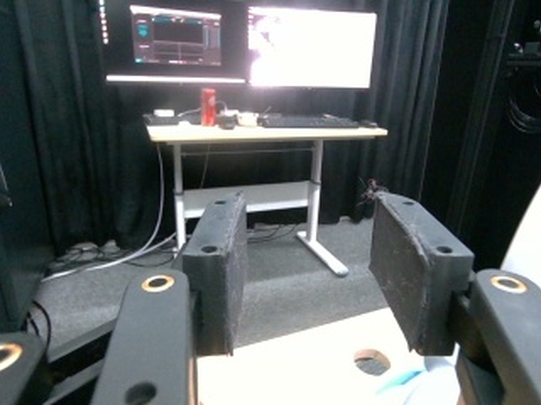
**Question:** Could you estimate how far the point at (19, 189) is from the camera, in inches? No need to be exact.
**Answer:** About 56 in

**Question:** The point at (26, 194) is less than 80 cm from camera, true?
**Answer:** No

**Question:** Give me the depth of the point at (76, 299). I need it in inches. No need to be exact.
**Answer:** About 62 in

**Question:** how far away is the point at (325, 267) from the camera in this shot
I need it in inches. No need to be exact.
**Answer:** About 75 in

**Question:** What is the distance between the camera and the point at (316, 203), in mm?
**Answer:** About 2036 mm

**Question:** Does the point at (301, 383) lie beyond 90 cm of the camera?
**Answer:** No

